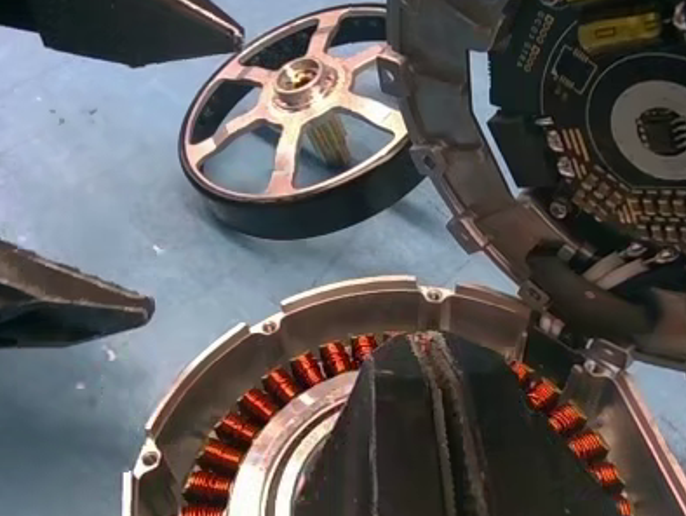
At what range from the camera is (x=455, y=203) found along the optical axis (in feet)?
0.435

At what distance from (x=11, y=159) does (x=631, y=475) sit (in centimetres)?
21.2

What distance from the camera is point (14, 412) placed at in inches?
6.54

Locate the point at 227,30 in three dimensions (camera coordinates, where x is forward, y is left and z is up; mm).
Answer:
(157, 26, 52)

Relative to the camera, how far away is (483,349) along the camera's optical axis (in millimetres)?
92

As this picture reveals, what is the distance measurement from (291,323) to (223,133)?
8.4cm

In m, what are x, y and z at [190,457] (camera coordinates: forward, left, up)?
(0.131, 0.029, -0.039)

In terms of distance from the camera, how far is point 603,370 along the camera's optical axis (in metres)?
0.129

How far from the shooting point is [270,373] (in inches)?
5.44

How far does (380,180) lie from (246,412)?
73 millimetres

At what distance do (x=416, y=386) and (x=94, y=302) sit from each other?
65 mm

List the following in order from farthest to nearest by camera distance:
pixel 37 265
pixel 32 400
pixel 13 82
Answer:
pixel 13 82 > pixel 32 400 > pixel 37 265

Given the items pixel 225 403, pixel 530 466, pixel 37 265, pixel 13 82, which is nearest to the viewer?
pixel 530 466

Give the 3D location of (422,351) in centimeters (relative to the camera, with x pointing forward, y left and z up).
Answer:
(9.6, -1.1, -1.3)

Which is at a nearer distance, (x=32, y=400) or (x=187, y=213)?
(x=32, y=400)

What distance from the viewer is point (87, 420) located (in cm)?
16.4

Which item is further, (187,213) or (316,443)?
(187,213)

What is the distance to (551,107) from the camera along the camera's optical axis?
0.106 m

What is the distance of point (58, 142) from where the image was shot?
23.7 centimetres

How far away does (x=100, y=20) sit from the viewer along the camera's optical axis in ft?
0.516

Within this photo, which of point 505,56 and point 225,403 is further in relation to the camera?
point 225,403

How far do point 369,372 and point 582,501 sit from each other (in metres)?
0.029

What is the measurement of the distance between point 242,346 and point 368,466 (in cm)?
7.5
